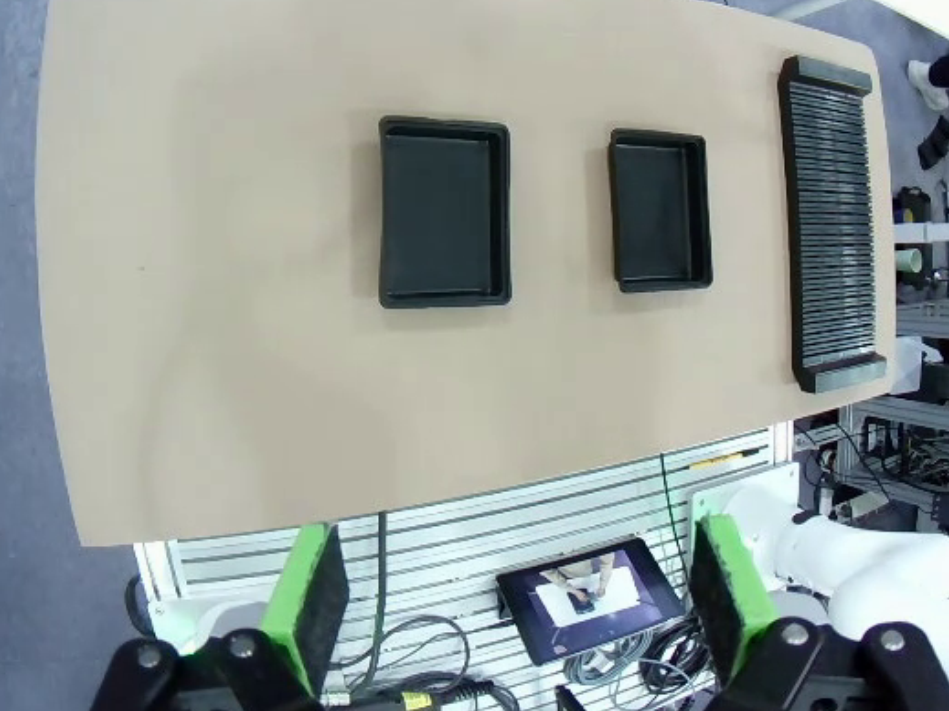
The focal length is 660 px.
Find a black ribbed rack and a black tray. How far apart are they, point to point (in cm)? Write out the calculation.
Black ribbed rack: pixel (823, 130), depth ≈ 86.8 cm
Black tray: pixel (447, 169), depth ≈ 67.5 cm
Gap across the image ≈ 53.9 cm
Depth gap = 86.8 - 67.5 = 19.3 cm
Straight-line distance = sqrt(gap across the image^2 + depth gap^2) = sqrt(53.9^2 + 19.3^2) = 57.3 cm
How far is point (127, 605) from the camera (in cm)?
132.1
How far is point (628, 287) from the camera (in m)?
0.736
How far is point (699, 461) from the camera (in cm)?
101.3
